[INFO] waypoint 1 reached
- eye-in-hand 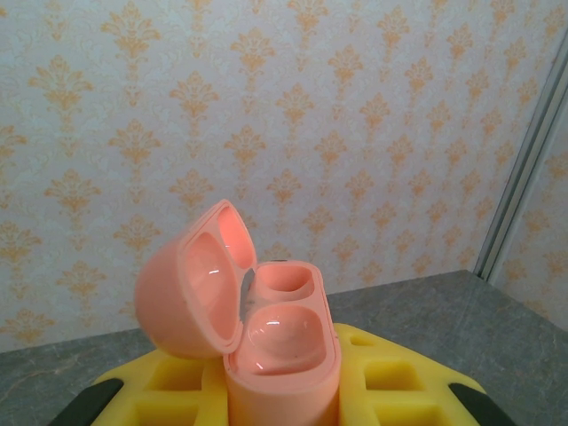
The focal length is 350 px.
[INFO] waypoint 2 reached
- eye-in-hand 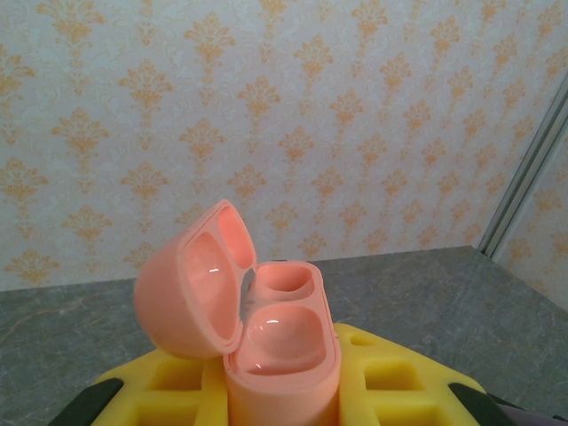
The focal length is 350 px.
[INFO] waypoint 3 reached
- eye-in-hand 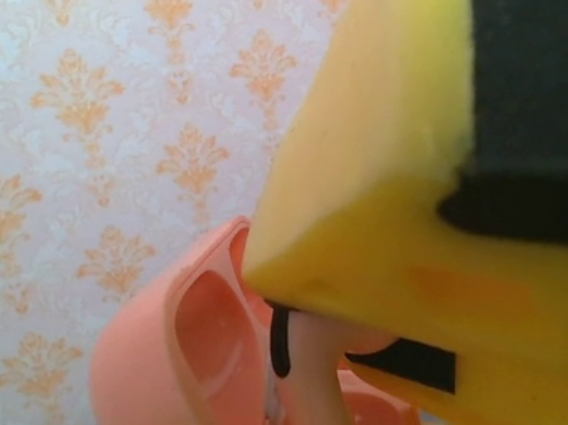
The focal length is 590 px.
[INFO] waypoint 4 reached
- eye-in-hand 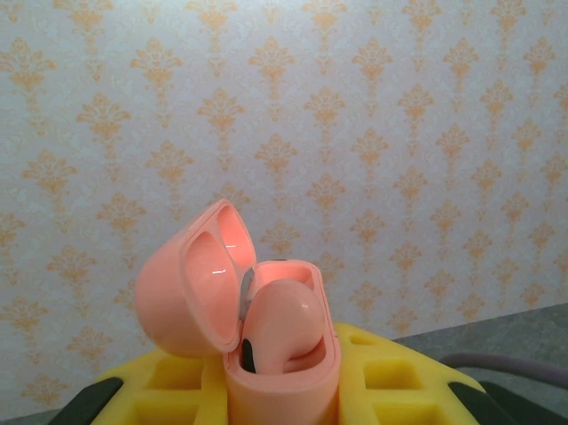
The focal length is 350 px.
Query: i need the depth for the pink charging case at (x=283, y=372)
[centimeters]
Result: about 6.3 cm
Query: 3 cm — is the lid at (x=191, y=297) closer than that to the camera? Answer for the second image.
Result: no
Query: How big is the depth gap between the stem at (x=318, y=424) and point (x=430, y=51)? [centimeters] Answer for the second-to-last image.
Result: about 2.9 cm
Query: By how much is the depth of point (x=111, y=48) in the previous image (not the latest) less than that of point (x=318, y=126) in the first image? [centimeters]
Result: 11.2 cm
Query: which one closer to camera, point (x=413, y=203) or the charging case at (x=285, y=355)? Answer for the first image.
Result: the charging case at (x=285, y=355)
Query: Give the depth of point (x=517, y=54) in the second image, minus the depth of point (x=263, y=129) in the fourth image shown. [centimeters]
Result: 13.0 cm
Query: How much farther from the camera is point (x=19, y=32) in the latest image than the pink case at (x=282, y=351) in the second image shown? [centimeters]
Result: 31.4 cm
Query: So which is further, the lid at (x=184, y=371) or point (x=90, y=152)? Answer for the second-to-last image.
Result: point (x=90, y=152)
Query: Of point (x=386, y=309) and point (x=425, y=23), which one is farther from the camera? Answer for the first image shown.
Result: point (x=386, y=309)
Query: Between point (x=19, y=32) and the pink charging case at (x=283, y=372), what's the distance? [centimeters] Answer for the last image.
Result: about 48.7 cm
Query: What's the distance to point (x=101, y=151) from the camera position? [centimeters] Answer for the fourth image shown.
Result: about 43.4 cm
